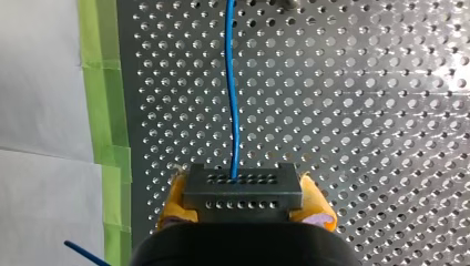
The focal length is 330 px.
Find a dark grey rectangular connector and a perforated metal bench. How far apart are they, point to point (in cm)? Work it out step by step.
Dark grey rectangular connector: pixel (242, 185), depth ≈ 11.8 cm
Perforated metal bench: pixel (360, 111), depth ≈ 34.3 cm
Gap in the image plane ≈ 13.4 cm
Depth gap = 34.3 − 11.8 = 22.5 cm
Total distance = √(gap in the image plane² + depth gap²) = √(13.4² + 22.5²) = 26.2 cm
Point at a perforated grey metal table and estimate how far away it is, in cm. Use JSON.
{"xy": [387, 137], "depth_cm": 34.1}
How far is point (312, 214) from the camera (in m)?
0.112
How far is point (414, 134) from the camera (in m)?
0.335
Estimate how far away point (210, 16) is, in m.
0.354
